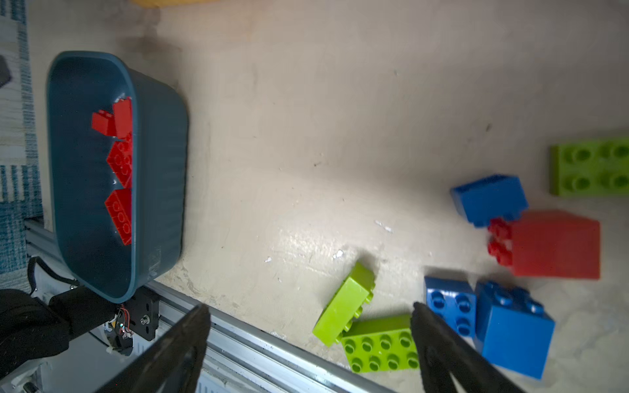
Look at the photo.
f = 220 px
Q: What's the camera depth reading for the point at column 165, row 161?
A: 0.239 metres
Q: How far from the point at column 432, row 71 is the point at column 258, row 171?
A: 0.177 metres
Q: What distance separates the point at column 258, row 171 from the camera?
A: 0.237 metres
